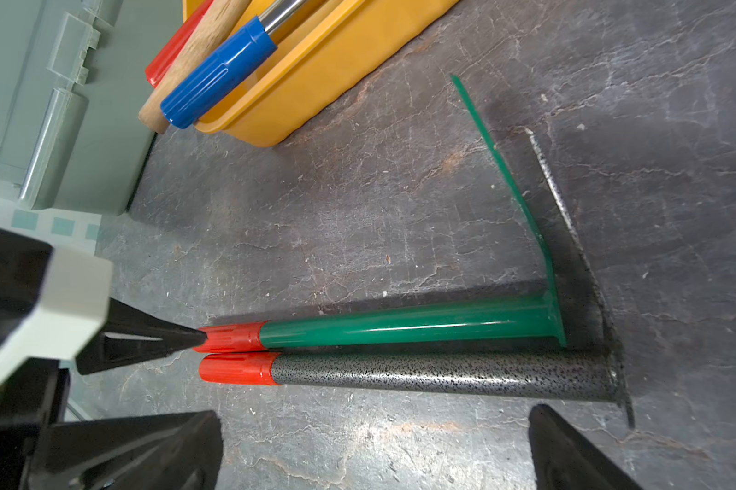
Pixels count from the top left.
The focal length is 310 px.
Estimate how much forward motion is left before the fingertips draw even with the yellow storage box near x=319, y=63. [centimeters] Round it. ~21 cm
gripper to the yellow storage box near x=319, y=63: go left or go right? left
